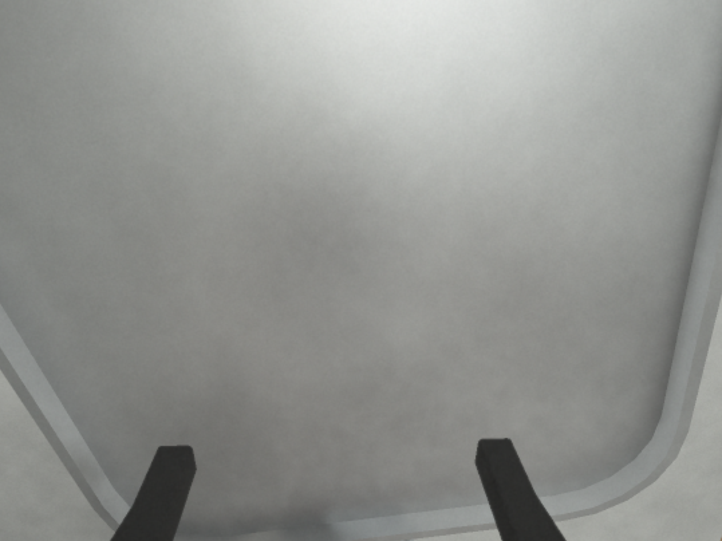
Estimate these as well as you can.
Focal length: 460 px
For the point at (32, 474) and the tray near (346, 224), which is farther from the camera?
The point at (32, 474).
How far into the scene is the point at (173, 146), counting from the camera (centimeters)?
~15.8cm.
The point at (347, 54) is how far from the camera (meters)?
~0.147m.
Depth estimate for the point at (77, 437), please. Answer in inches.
~8.3in.
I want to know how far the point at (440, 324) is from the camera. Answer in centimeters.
~19.4cm.
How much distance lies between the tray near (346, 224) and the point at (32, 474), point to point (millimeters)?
~209mm.
